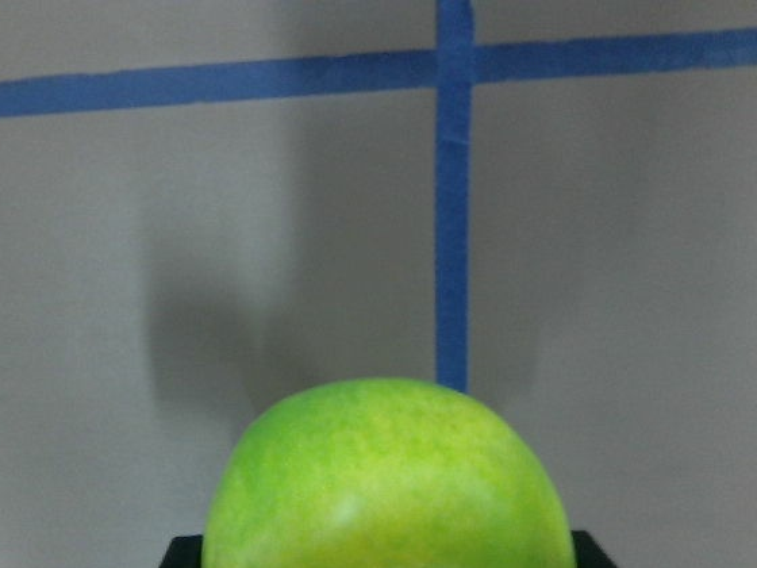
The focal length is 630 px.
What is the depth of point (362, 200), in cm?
18.2
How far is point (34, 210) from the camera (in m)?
0.178
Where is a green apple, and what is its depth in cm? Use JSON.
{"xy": [383, 517], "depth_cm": 12.2}
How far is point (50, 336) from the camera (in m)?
0.188
